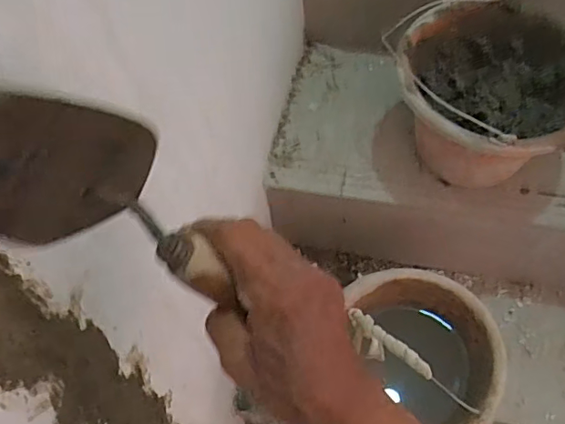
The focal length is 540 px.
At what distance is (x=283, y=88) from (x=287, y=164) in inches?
4.72

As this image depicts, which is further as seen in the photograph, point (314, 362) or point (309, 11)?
point (309, 11)

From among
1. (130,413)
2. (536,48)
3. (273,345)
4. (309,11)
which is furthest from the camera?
(309,11)

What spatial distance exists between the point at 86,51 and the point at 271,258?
0.537ft

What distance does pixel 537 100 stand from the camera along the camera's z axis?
72.0cm

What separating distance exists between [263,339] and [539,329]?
71.7 cm

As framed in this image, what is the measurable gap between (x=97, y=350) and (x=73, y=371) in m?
0.03

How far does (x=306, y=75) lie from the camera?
2.984 ft

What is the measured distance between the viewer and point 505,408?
782 mm

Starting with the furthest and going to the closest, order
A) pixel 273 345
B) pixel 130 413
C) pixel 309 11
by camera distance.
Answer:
pixel 309 11
pixel 130 413
pixel 273 345

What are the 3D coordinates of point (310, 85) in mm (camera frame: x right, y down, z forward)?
(47, -201, 897)

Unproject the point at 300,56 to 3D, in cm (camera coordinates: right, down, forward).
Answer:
(3.2, -25.2, 92.4)

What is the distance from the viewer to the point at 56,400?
0.34 m

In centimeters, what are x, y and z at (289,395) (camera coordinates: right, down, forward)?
(0.4, 10.3, 29.4)

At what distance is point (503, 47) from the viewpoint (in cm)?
77.2

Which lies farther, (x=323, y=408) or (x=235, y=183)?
(x=235, y=183)

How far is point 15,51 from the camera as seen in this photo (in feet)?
0.90

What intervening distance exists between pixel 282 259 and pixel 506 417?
645mm

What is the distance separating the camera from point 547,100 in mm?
710

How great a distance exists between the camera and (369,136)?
2.708 ft

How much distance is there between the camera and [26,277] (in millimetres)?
303

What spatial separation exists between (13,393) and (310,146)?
1.978 feet

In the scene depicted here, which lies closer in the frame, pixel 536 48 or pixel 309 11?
pixel 536 48
